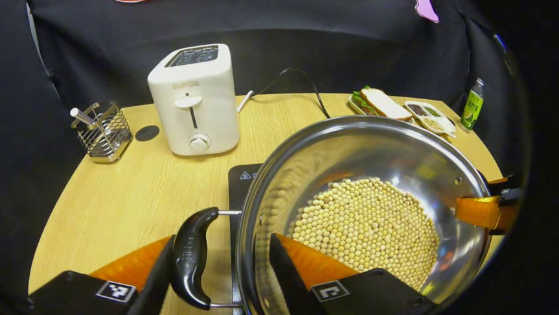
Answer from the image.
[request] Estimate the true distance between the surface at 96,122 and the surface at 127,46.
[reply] 12.5 inches
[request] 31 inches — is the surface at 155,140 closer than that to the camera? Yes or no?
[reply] Yes
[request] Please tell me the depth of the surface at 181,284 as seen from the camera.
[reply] 3.4 inches
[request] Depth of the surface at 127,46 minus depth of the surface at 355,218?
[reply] 5.9 inches
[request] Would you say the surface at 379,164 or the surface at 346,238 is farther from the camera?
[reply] The surface at 379,164
